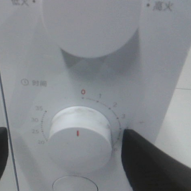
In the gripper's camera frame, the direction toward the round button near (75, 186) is down.
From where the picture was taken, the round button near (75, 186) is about 6 in away.
